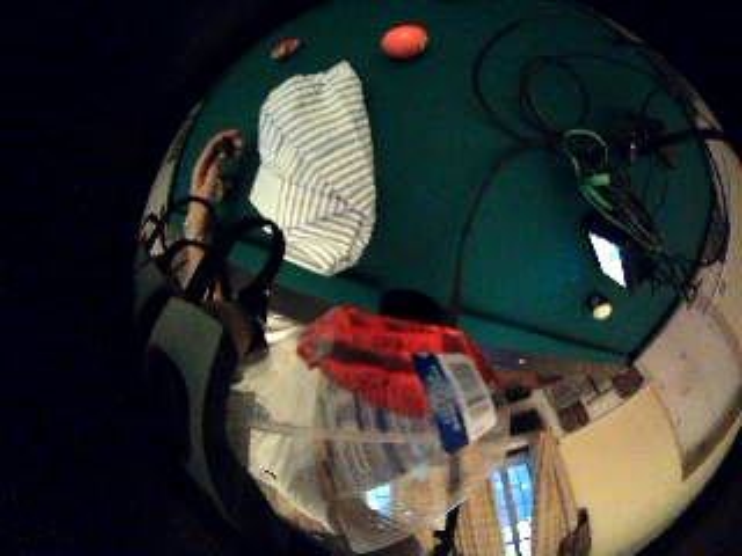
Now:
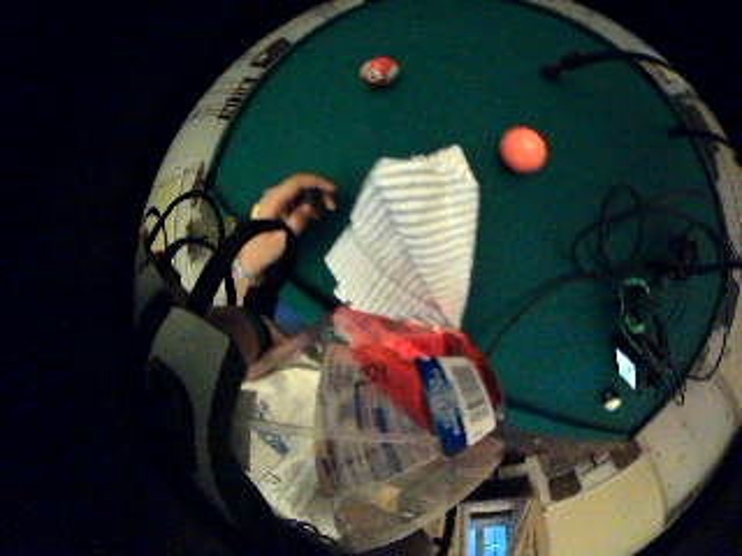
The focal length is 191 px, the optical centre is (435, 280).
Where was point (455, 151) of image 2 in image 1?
[342, 63]
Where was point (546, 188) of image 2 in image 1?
[440, 66]
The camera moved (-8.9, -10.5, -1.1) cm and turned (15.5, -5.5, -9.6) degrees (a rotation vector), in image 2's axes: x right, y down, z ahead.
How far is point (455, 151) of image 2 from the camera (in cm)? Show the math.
In image 1: (342, 63)
Lens distortion: too large to triangulate
Estimated depth ≈ 20.9 cm
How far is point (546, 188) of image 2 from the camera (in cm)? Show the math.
In image 1: (440, 66)
Lens distortion: too large to triangulate
Estimated depth ≈ 21.9 cm
